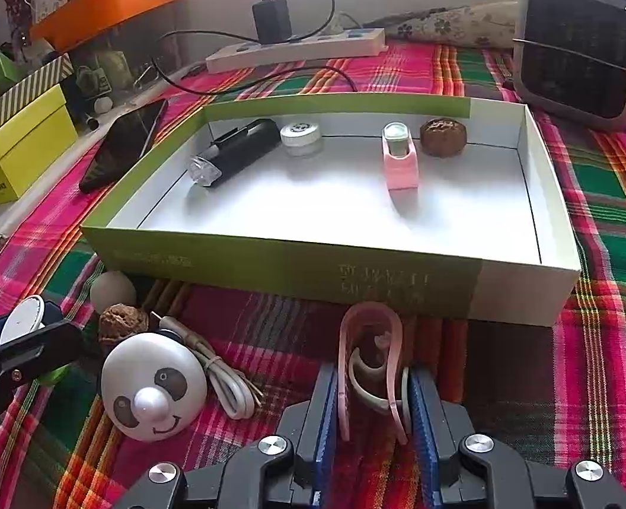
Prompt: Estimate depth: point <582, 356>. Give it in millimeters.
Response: Roughly 112 millimeters.

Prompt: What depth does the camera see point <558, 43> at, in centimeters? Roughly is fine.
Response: Roughly 21 centimeters.

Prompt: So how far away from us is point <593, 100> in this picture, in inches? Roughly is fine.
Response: Roughly 8 inches.

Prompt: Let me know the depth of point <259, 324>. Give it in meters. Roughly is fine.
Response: Roughly 0.16 meters.

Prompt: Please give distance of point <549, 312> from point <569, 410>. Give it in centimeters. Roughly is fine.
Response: Roughly 4 centimeters.

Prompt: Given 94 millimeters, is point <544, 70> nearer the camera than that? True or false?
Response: False.

